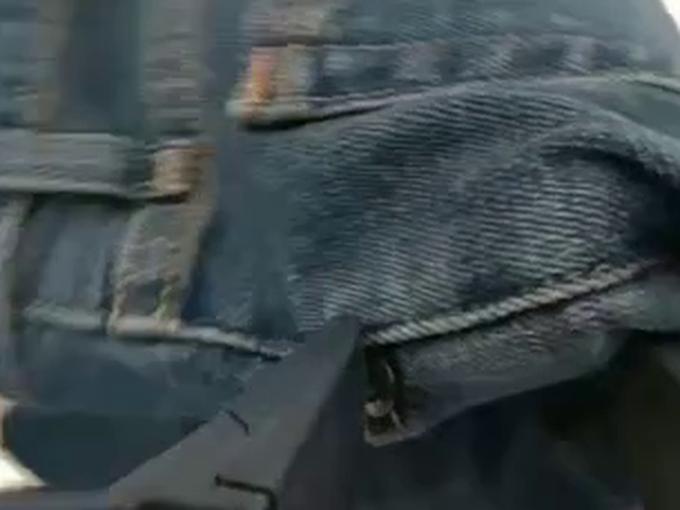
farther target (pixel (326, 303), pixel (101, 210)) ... pixel (101, 210)
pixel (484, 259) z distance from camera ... 9.6 centimeters
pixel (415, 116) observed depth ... 10.2 centimeters
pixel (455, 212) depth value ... 10.0 centimeters
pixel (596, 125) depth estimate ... 9.3 centimeters
